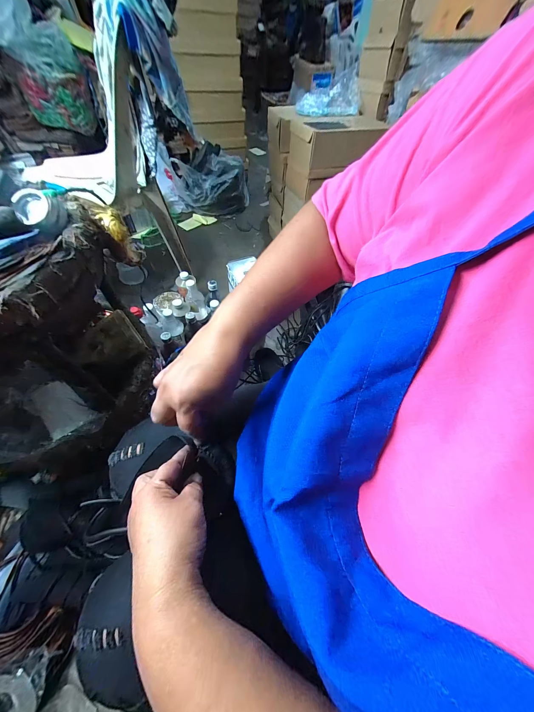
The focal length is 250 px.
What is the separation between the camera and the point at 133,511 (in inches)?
8.52

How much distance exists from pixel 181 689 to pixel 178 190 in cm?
167.0

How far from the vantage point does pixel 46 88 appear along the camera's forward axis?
3.312 feet

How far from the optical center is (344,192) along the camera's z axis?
23.9cm

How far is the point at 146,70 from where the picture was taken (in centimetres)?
54.5

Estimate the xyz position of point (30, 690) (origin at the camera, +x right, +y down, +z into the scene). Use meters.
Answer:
(-0.382, 0.539, 0.398)

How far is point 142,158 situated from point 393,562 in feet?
3.263

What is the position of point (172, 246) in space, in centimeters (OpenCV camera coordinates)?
(-35.7, -41.3, 93.3)

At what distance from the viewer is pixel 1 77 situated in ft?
3.223

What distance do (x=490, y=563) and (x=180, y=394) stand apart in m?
0.227

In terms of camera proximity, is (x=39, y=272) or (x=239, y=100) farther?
(x=239, y=100)

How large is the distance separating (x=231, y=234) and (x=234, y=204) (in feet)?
0.835

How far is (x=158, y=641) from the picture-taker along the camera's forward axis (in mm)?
150

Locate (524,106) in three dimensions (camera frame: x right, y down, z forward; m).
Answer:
(0.121, -0.117, 0.116)

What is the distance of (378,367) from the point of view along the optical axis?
142mm

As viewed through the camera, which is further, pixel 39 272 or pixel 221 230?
pixel 221 230

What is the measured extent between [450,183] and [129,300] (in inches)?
45.45

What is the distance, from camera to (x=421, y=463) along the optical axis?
138mm

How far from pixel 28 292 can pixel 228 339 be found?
0.233 metres

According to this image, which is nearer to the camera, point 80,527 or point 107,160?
point 80,527

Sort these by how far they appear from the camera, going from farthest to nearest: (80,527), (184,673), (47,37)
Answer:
(47,37)
(80,527)
(184,673)

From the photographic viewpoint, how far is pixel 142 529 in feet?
0.646

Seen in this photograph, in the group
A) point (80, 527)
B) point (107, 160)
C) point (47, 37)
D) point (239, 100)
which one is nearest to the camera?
point (80, 527)
